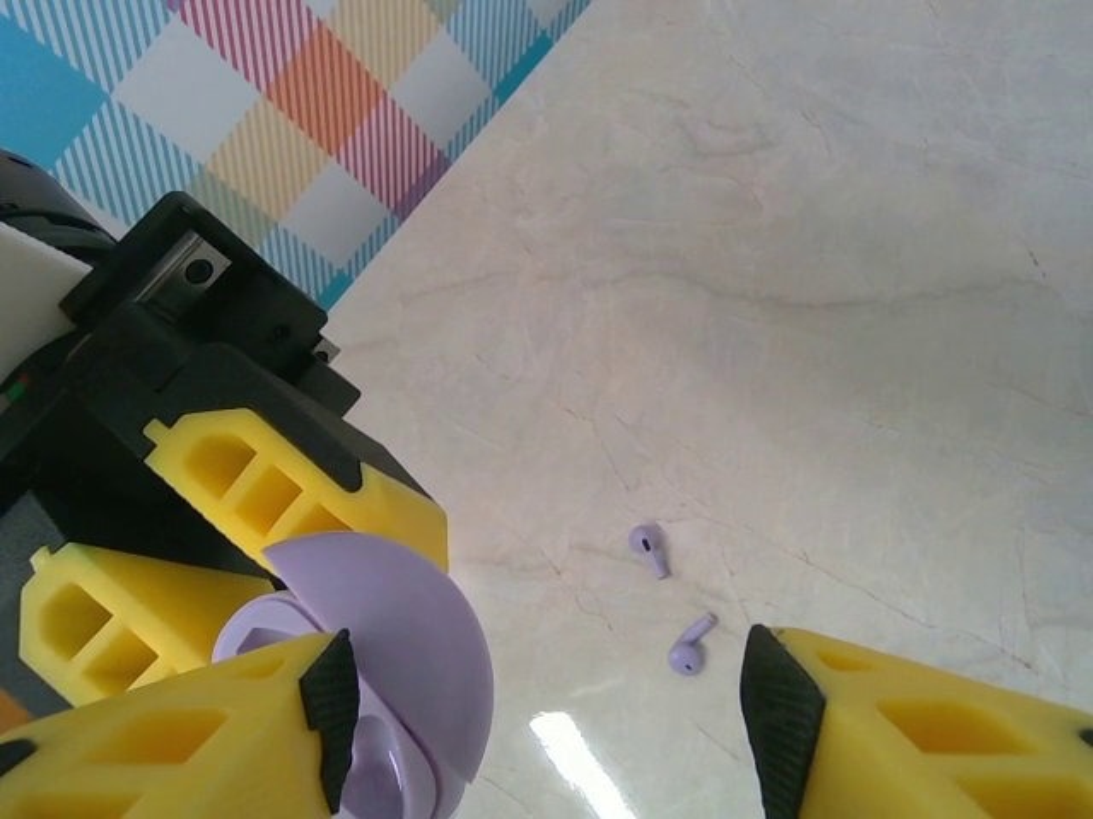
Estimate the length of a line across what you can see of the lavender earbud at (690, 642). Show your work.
Real size: about 2.8 cm
Edge pixels: (681, 674), (697, 622)
Size in the image = sqrt((697 - 681)^2 + (674 - 622)^2) = 54 px
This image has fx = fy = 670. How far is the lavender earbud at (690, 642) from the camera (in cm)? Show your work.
Distance = focal length * real size / size in the image = 670 * 2.8 / 54 = 34.7 cm
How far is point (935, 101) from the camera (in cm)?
41.3
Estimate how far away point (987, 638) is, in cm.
28.5
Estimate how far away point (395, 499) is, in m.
0.12
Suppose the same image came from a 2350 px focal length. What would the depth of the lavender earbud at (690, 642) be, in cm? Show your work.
Distance = focal length * real size / size in the image = 2350 * 2.8 / 54 = 121.9 cm
